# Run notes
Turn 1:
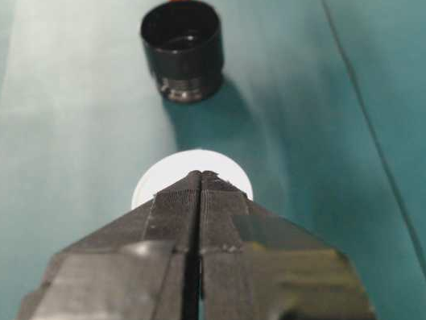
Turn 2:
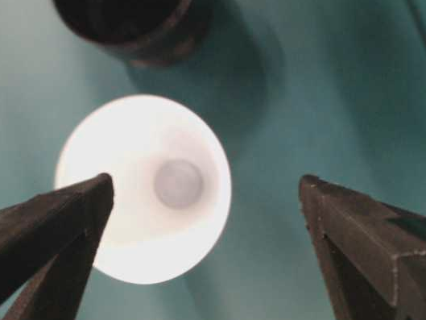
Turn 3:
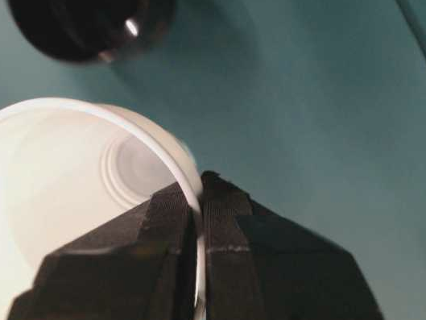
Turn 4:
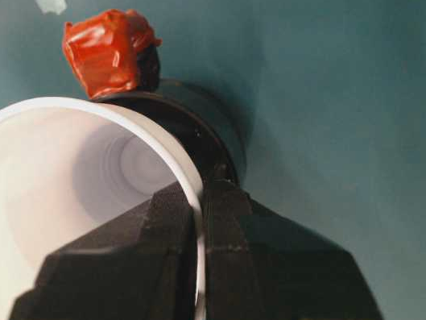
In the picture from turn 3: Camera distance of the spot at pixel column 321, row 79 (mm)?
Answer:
296 millimetres
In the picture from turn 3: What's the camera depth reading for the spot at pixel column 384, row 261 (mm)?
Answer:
312 millimetres
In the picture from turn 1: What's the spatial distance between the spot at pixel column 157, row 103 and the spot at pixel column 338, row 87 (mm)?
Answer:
166 millimetres
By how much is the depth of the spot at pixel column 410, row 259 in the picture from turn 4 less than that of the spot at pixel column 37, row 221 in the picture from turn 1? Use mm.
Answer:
163 millimetres
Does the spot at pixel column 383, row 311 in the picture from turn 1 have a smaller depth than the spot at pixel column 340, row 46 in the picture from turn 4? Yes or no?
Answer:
no
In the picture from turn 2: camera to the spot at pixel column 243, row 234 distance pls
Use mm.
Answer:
283 millimetres
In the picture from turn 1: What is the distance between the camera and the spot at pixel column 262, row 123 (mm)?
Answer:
444 millimetres
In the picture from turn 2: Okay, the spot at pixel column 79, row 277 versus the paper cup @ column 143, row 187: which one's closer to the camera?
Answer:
the spot at pixel column 79, row 277
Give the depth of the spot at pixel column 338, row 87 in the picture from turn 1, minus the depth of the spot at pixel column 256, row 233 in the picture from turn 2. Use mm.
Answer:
178 millimetres
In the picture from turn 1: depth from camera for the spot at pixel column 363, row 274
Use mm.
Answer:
352 millimetres
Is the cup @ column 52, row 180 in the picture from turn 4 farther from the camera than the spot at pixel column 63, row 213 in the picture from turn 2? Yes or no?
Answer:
yes
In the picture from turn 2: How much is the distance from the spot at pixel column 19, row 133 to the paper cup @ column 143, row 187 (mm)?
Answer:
84 millimetres
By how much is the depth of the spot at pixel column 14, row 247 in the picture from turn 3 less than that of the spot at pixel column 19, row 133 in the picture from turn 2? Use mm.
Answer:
151 millimetres
